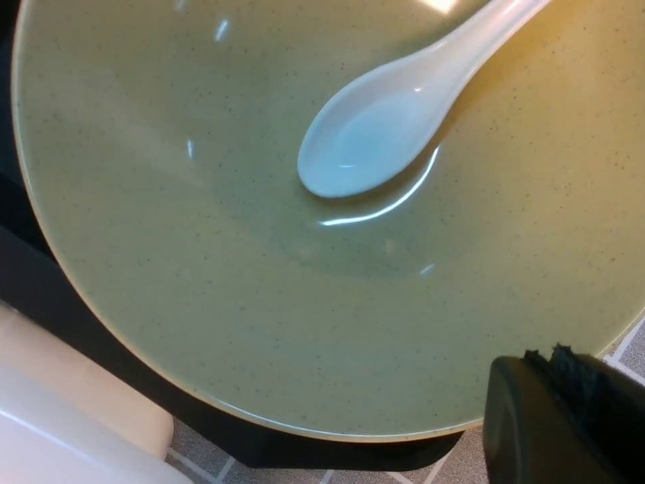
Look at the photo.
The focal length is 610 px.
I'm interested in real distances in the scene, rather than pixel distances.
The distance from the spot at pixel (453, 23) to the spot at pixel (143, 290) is 17 cm.
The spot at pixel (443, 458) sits 27 cm from the camera.
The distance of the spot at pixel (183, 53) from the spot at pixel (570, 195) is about 15 cm.
